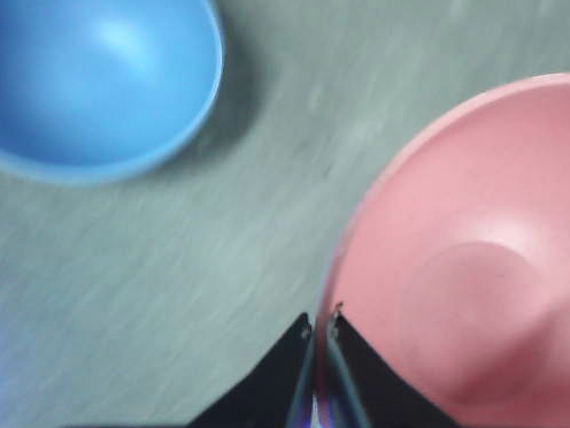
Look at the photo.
1. Would you say the spot at column 364, row 412 sits under 4.8 cm away from the camera? Write 1 for yes and 0 for no.
0
2. What's the distance to the spot at column 263, row 419 from the camera position? Report lengths in centimetres. Number only.
8.1
3. What depth would a depth sensor at the camera report for the spot at column 532, row 46? Report lengths in centimetres. Number only.
42.7
